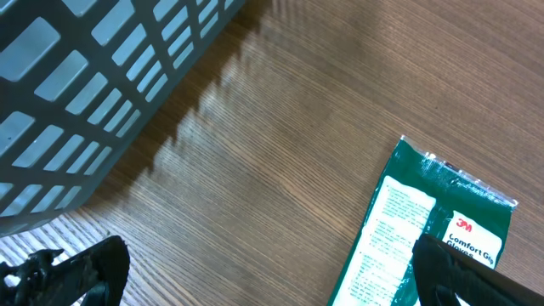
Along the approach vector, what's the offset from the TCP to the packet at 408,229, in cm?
Approx. 12.9 cm.

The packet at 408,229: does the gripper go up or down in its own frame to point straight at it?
Down.

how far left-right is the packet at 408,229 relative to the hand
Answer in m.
Right: 0.127 m.

